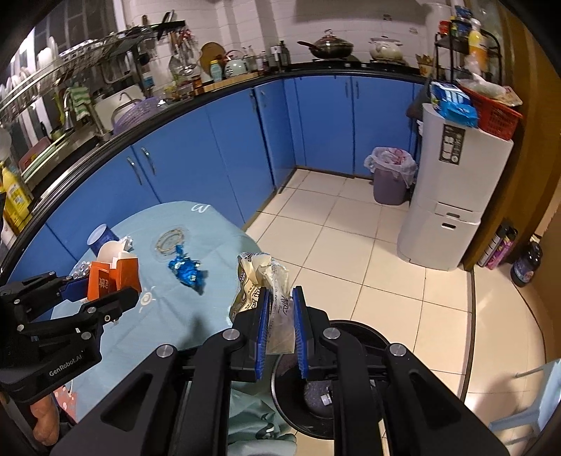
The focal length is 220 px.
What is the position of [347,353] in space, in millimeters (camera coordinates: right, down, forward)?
(24, 41, 67)

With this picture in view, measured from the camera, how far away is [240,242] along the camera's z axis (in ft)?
1.140

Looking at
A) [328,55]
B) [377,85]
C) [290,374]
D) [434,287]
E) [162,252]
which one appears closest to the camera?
[162,252]

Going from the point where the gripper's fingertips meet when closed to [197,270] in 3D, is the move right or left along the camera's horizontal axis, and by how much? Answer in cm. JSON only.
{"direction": "left", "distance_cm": 11.7}

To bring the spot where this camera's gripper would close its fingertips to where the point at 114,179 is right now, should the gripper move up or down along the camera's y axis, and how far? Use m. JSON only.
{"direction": "up", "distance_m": 0.222}

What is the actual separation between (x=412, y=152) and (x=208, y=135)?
118.2cm

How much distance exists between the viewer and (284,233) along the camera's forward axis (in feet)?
3.910

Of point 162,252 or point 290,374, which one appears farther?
point 290,374

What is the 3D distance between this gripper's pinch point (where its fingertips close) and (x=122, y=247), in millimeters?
141

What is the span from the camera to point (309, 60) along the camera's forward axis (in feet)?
4.413

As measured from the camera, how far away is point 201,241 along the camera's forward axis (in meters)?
0.358

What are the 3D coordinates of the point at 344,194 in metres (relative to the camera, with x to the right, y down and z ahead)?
(0.424, -0.287, 1.356)

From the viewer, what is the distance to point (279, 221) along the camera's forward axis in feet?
4.153

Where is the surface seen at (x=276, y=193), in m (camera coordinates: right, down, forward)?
(-0.027, -0.311, 1.469)

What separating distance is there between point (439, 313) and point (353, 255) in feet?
1.686

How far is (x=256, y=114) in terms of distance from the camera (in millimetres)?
1046

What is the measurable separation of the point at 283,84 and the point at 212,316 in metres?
1.430

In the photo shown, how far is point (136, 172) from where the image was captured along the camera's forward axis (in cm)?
58.1

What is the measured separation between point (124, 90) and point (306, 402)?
1.516 meters

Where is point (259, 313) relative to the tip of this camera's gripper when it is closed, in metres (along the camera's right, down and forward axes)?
(-0.011, -0.002, -0.035)

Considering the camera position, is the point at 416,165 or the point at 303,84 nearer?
the point at 416,165

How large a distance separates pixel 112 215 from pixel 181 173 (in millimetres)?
319

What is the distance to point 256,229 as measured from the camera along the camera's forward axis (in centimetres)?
125.3

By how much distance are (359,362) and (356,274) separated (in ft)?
3.096

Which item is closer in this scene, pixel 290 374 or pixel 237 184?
pixel 290 374

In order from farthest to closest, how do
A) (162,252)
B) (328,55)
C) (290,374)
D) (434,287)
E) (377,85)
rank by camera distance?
(328,55) > (377,85) > (434,287) > (290,374) > (162,252)

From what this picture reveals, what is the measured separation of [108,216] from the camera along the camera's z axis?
0.524 meters
